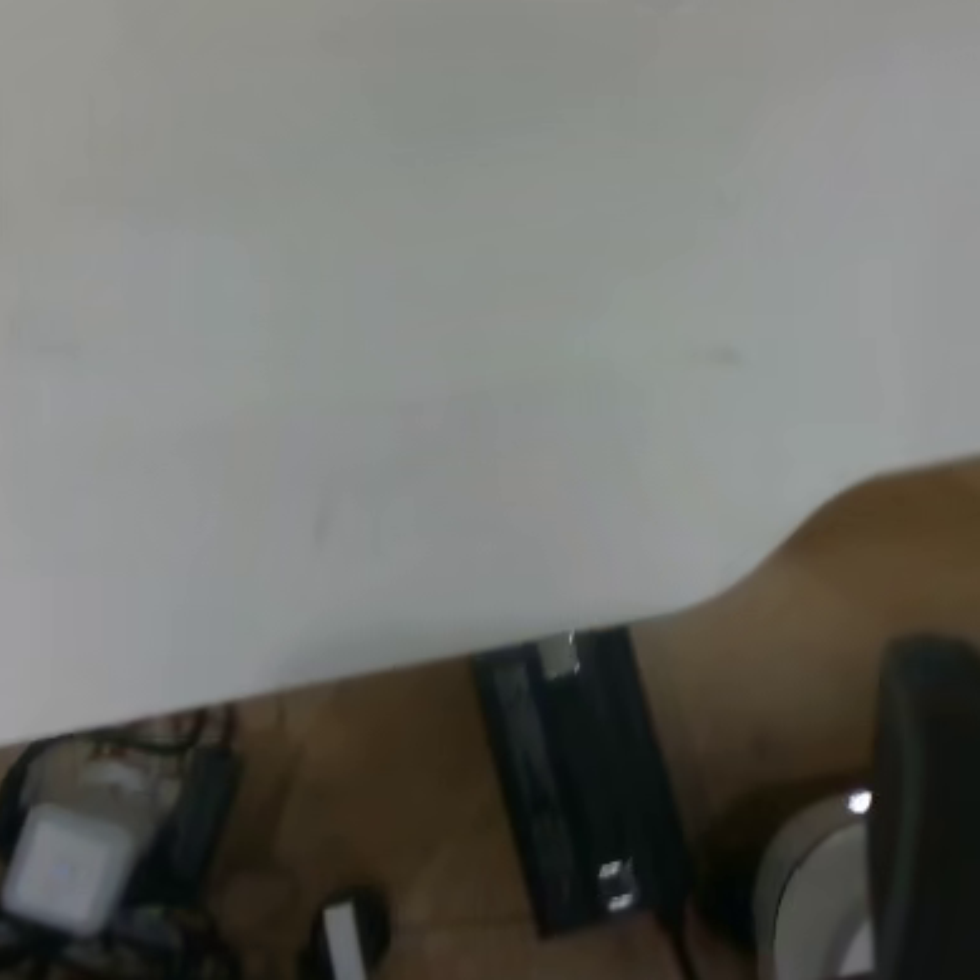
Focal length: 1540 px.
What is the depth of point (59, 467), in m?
0.388
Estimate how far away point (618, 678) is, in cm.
130.0
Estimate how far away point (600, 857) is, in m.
1.292
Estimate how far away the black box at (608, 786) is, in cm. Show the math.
True size: about 13.7 cm
Endpoints: (509, 813), (667, 771)
Size in the image = sqrt((667 - 509)^2 + (813 - 771)^2) = 163 px
Distance = focal length * true size / size in the image = 1540 * 13.7 / 163 = 129.4 cm
